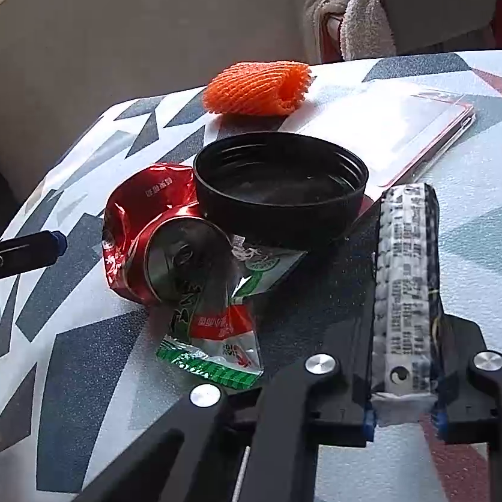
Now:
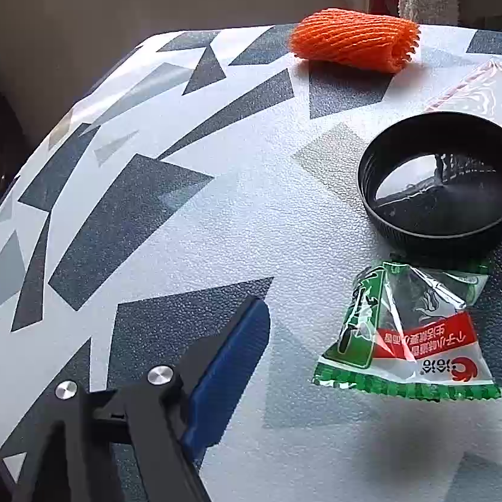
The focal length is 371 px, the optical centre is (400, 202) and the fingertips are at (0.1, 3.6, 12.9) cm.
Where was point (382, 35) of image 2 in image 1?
[268, 80]
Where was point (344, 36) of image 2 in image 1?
[239, 88]
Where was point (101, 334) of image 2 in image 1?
[43, 360]
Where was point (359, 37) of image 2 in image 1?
[250, 86]
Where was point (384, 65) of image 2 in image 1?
[273, 109]
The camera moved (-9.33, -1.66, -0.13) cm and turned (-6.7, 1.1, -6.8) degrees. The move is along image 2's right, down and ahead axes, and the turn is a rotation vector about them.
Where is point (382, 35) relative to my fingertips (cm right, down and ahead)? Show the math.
Same point in image 1: (268, 80)
Lens distortion: too large to triangulate
Depth ≈ 28.9 cm
Right of the camera ≈ -1.5 cm
Down from the camera ≈ -14.0 cm
From the fingertips = (right, down, depth) - fingertips = (-1.5, -14.0, 28.9) - (0.1, 3.6, 12.9) = (-1.6, -17.6, 16.0) cm
Would closing now pinch that exact spot? no
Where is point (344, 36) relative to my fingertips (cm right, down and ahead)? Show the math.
Same point in image 1: (239, 88)
Lens distortion: too large to triangulate
Depth ≈ 29.9 cm
Right of the camera ≈ -4.9 cm
Down from the camera ≈ -14.5 cm
From the fingertips = (right, down, depth) - fingertips = (-4.9, -14.5, 29.9) - (0.1, 3.6, 12.9) = (-5.0, -18.1, 17.0) cm
Would closing now pinch that exact spot? no
